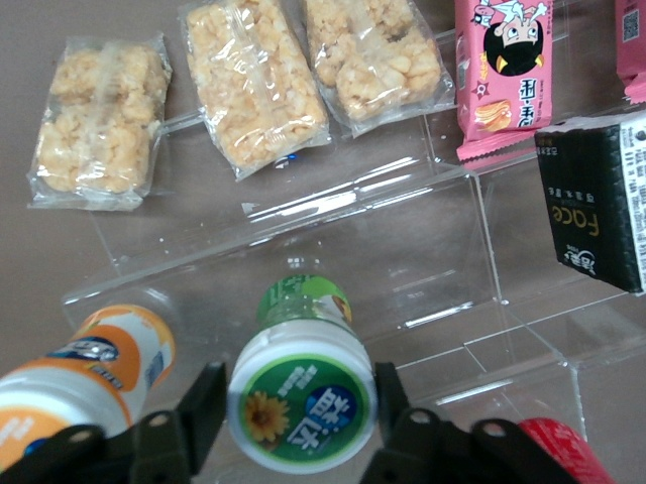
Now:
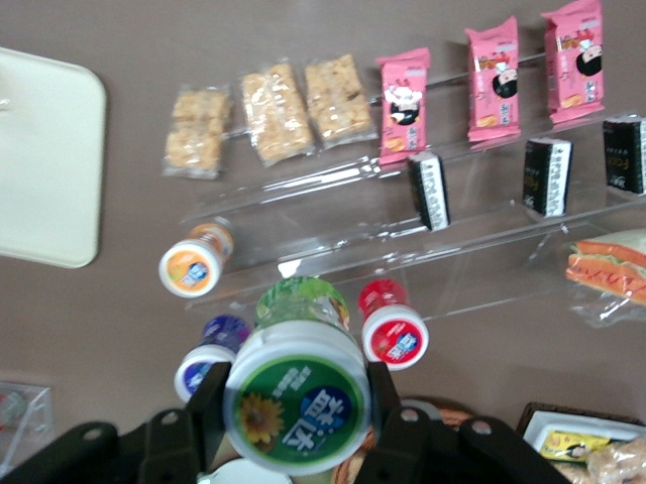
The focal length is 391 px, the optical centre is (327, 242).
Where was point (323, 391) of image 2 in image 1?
moved
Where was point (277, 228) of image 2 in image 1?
hidden
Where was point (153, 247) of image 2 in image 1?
[48, 340]
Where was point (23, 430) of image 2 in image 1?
out of view
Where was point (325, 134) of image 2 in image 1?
[352, 107]
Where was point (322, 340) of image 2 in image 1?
moved
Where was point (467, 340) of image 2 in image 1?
[600, 453]
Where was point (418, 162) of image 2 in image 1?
[606, 130]
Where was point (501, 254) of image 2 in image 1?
out of view
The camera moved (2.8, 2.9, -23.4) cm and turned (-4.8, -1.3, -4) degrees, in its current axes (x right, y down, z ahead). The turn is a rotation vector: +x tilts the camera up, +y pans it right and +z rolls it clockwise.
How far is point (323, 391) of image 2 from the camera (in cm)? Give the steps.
Same point in image 1: it moved, so can't triangulate
Estimated depth ≈ 13.5 cm
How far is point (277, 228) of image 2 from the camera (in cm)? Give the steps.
Same point in image 1: hidden, so can't triangulate
Estimated depth ≈ 53.0 cm
